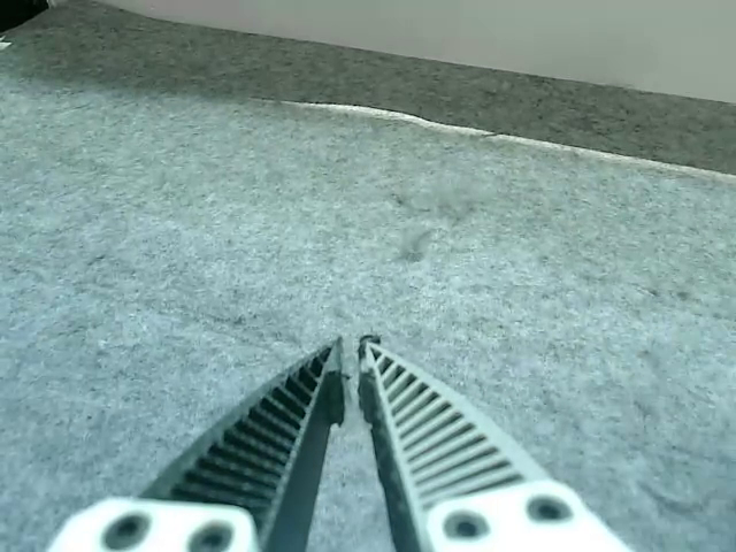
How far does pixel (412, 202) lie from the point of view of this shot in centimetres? 29.9
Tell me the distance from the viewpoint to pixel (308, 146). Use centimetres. 33.9
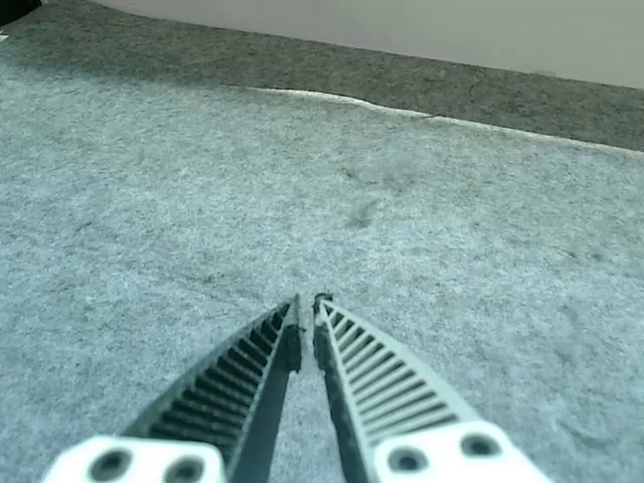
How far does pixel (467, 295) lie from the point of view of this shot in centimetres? 23.3
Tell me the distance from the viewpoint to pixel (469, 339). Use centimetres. 21.6
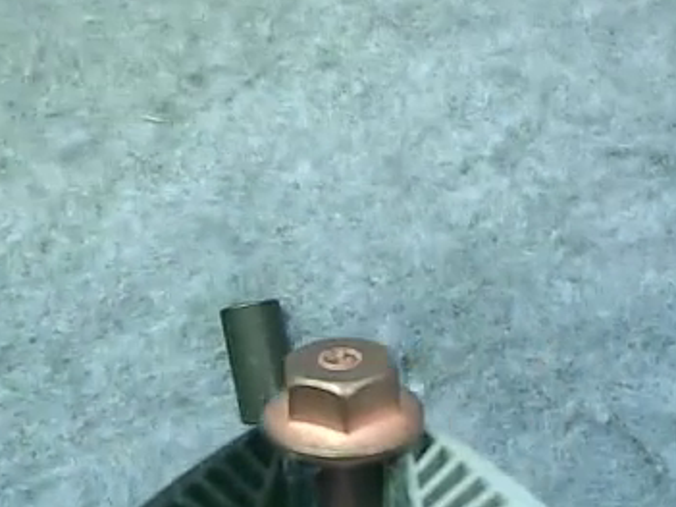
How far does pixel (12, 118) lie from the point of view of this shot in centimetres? 27.3
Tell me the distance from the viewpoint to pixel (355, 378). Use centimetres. 10.9
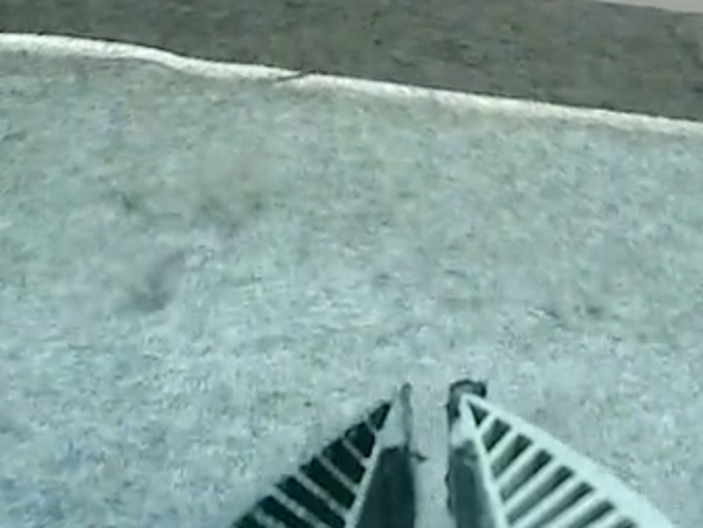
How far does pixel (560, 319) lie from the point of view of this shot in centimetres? 28.3
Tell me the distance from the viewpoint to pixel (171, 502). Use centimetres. 23.3
